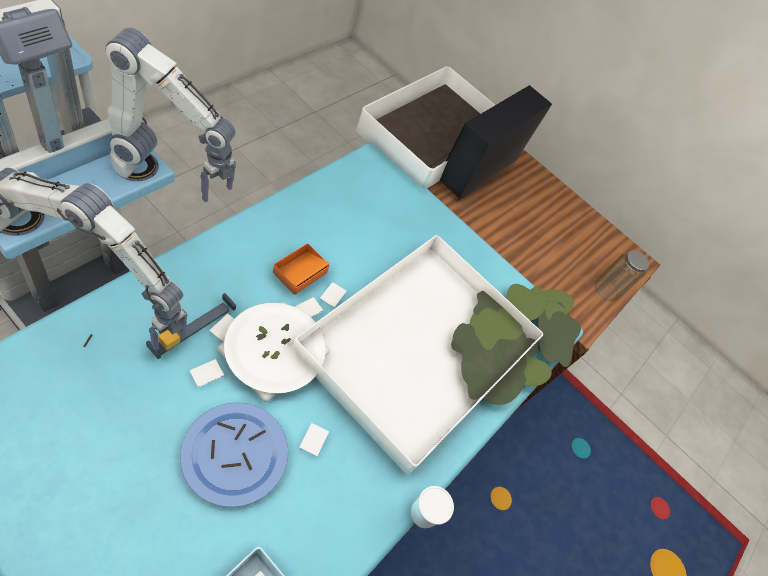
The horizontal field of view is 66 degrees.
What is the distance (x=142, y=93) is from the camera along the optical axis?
1.633 m

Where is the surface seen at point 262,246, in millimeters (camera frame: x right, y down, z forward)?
(-434, -148, 2121)

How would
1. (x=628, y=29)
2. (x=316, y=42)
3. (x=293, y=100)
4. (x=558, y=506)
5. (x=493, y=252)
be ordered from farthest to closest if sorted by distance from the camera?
(x=316, y=42)
(x=293, y=100)
(x=628, y=29)
(x=558, y=506)
(x=493, y=252)

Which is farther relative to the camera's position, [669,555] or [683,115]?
[683,115]

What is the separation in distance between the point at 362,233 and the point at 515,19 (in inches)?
70.73

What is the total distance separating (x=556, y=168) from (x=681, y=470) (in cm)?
179.6

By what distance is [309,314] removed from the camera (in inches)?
79.27

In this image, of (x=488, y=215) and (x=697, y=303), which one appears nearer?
(x=488, y=215)

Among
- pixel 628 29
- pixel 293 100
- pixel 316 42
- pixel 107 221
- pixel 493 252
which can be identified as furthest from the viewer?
pixel 316 42

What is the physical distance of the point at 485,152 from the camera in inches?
89.80

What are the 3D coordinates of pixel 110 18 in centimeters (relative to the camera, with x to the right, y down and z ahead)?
(-124.3, -122.4, 269.7)

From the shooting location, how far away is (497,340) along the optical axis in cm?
211.4

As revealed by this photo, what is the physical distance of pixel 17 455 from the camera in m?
1.563

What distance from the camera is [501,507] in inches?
101.97

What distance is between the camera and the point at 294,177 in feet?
10.905

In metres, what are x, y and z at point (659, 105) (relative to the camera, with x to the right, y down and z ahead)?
(1.379, -0.914, 2.972)

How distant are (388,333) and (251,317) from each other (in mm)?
470

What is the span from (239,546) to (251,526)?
5.8cm

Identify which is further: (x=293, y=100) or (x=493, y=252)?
(x=293, y=100)

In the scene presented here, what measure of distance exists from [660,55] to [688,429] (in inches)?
74.56

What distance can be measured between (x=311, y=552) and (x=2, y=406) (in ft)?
3.057

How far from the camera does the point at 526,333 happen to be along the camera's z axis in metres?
2.186

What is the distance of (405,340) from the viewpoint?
2.062m
